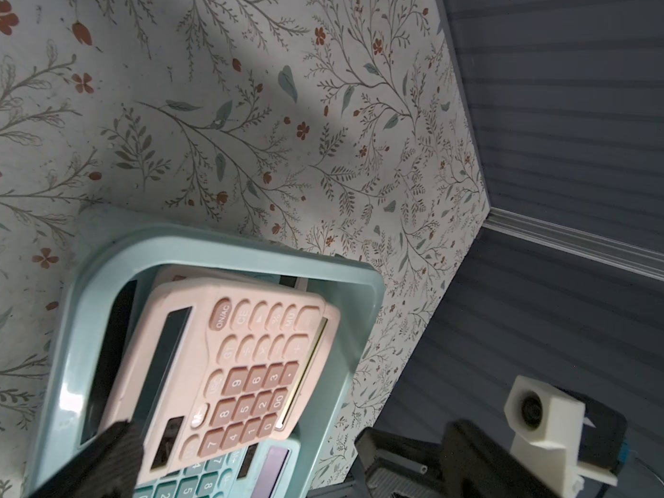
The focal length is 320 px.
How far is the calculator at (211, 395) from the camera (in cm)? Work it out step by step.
Real span ≈ 11.9 cm
Opposite edges: (186, 466), (252, 280)
Apparent span = sqrt((252 - 186)^2 + (466 - 280)^2) = 197 px
Distance from the camera = focal length * real span / apparent span = 320 * 11.9 / 197 = 19.3 cm
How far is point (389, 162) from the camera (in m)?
0.448
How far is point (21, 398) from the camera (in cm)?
24.9
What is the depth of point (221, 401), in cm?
20.4
